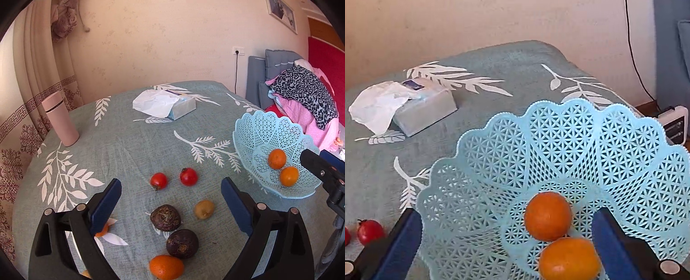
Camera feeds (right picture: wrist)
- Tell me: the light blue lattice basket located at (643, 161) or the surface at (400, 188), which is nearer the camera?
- The light blue lattice basket located at (643, 161).
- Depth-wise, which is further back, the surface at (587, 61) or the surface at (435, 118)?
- The surface at (587, 61).
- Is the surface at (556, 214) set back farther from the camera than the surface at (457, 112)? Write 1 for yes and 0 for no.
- 0
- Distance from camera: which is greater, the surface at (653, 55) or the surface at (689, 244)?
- The surface at (653, 55).
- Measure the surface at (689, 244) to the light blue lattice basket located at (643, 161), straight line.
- 4.1 inches.
